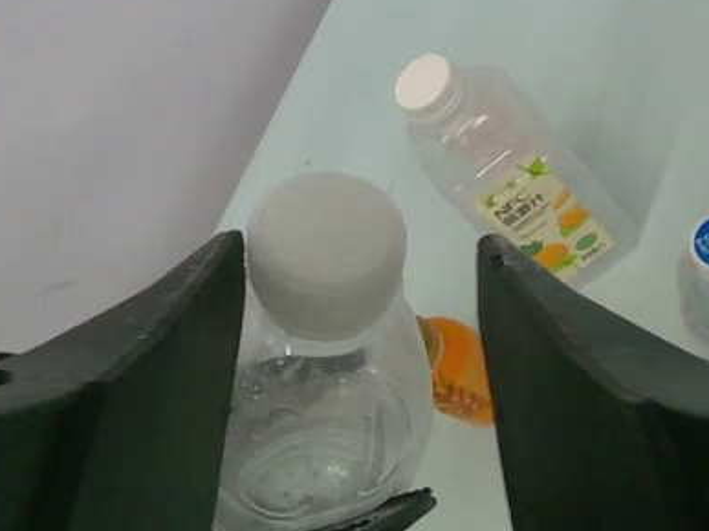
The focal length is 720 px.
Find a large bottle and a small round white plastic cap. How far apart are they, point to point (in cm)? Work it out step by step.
Large bottle: pixel (486, 145), depth ≈ 42.7 cm
Small round white plastic cap: pixel (424, 83), depth ≈ 41.4 cm
Gap in the image plane ≈ 5.2 cm
Depth gap = 42.7 − 41.4 = 1.3 cm
Straight-line distance = √(gap in the image plane² + depth gap²) = √(5.2² + 1.3²) = 5.4 cm
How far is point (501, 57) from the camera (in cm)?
70.8
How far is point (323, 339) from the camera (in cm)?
14.8
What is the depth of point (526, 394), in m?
0.106
